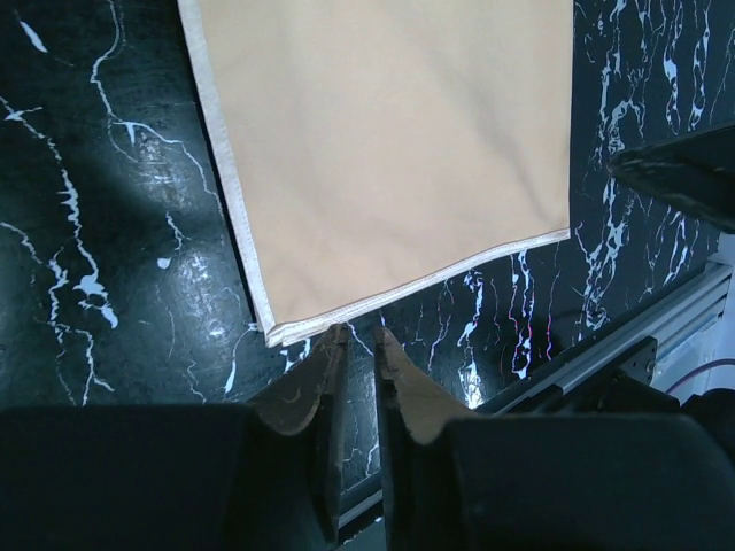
1. Say the depth of the surface at 95,164. A rough figure will do.
The depth of the surface at 95,164 is 7 inches.
2. Which has the larger depth value, the surface at 279,509 or the surface at 244,279?
Checking the surface at 279,509 against the surface at 244,279, the farther from the camera turns out to be the surface at 244,279.
3. depth of the surface at 291,377
A rough figure will do.
The camera is separated from the surface at 291,377 by 4 inches.
4. Any idea how far the surface at 391,290 is from the surface at 432,61? A rough figure will do.
A straight line from the surface at 391,290 to the surface at 432,61 would be 5 inches long.
5. Kindly provide the distance between the surface at 291,377 and the surface at 244,279. A rough figure will do.
The straight-line distance between the surface at 291,377 and the surface at 244,279 is 6 inches.
6. I'm wondering how far the surface at 97,271 is from the surface at 279,509. A rough figure will do.
The actual distance between the surface at 279,509 and the surface at 97,271 is close to 7 inches.
7. If I'm looking through this camera, how far away is the surface at 97,271? A rough figure will do.
The distance between the camera and the surface at 97,271 comes out to 8 inches.
8. How far back from the lens is the surface at 432,61? A rough figure will do.
The depth at the surface at 432,61 is 10 inches.
